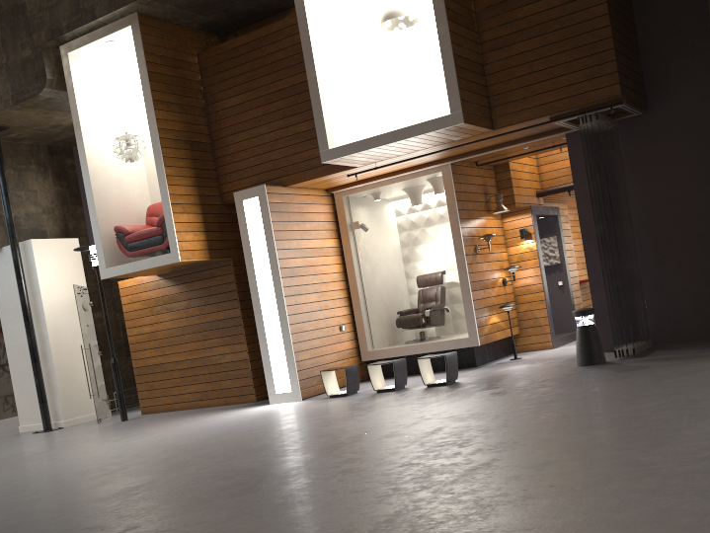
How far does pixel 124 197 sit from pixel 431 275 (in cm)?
503

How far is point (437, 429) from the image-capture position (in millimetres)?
7391

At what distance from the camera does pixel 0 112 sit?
13772mm

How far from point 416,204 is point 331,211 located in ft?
4.57

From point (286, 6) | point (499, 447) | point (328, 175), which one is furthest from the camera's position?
point (286, 6)

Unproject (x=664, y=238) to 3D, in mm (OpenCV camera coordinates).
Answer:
(4024, -360, 11490)

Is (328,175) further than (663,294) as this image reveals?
Yes

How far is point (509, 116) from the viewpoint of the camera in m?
11.0

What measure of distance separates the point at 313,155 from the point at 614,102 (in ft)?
13.7

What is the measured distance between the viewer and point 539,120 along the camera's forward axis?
1104cm

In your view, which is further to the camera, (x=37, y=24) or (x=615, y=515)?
(x=37, y=24)

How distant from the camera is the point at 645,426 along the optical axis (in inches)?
235

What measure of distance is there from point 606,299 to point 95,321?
986cm

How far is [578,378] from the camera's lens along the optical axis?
370 inches

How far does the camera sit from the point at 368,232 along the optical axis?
14.3 metres

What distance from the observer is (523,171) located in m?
14.7

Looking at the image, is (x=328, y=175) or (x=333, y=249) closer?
(x=328, y=175)

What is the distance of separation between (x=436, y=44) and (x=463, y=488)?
8549 millimetres

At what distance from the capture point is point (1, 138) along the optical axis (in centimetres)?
1532

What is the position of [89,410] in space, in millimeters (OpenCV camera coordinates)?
(-4613, 2489, 15002)

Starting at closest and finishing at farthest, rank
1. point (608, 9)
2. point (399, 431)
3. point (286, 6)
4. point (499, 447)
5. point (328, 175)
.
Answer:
point (499, 447) < point (399, 431) < point (608, 9) < point (328, 175) < point (286, 6)

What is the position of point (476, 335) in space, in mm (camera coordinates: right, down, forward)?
(1771, 1001, 12721)

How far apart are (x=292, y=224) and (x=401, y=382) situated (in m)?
2.93
